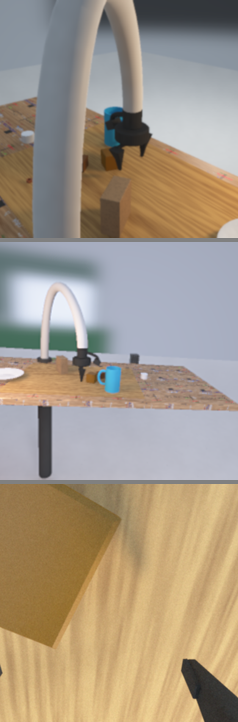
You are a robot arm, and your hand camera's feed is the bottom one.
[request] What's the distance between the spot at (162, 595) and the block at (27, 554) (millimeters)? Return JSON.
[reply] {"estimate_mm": 70}
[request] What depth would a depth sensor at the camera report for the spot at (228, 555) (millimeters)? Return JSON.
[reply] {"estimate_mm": 95}
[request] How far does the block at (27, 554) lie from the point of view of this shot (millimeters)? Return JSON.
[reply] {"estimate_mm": 50}
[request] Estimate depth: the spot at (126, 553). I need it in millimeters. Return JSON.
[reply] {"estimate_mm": 94}
